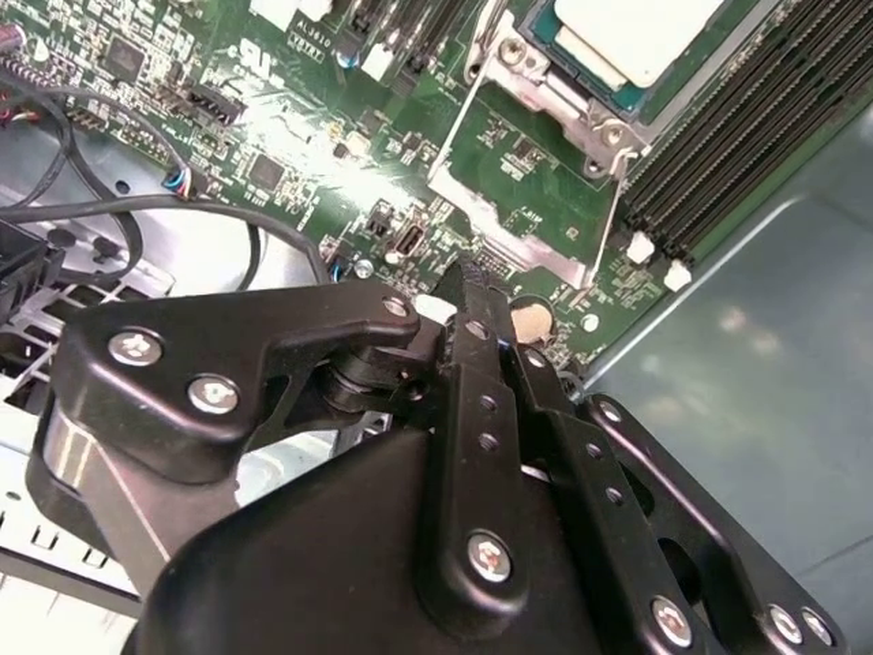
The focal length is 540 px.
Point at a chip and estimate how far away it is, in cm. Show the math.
Pixel: (123, 62)
Endpoints: (114, 78), (131, 45)
Apparent size = sqrt((131 - 114)^2 + (78 - 45)^2) = 37 px
True size ≈ 1.3 cm
Depth = focal length * true size / apparent size = 540 * 1.3 / 37 = 19.0 cm
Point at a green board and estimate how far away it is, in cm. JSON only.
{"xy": [307, 103], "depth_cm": 19.2}
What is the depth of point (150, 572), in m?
0.061
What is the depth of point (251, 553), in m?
0.056
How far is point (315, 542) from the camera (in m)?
0.060
